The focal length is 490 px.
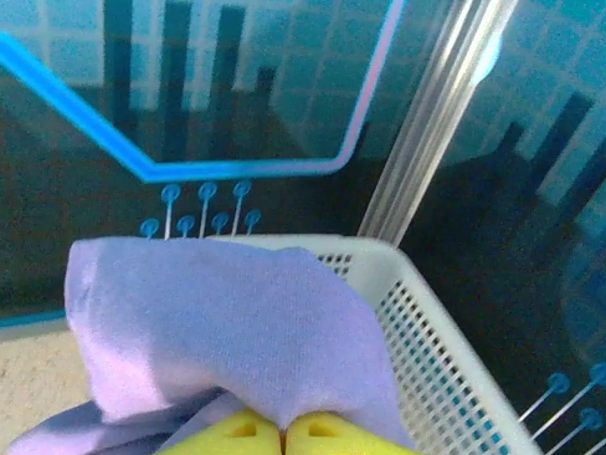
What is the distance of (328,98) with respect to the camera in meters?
0.468

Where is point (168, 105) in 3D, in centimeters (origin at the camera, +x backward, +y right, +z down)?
(-40.2, -11.2, -10.1)

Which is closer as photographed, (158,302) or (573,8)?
(158,302)

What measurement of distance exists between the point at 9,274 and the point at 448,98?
451 mm

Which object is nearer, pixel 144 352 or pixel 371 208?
pixel 144 352

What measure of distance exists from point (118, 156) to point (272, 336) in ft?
1.186

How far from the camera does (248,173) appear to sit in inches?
19.01

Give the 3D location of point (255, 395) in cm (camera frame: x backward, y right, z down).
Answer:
(-8.4, -0.8, 3.0)

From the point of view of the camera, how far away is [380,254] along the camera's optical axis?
51.7 cm

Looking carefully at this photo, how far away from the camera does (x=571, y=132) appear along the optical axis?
40.9 cm

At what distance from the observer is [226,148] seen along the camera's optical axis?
45.4cm

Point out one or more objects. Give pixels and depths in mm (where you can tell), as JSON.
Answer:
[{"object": "white plastic mesh basket", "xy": [437, 347]}, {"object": "lavender-purple cloth t-shirt", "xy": [215, 323], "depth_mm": 92}]

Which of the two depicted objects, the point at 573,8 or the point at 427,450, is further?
the point at 427,450

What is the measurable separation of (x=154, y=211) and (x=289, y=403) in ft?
1.328

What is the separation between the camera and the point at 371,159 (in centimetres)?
54.3

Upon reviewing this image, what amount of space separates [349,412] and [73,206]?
1.291 feet

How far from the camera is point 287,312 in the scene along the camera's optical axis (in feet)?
0.316

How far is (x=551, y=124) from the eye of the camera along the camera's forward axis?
0.423 meters
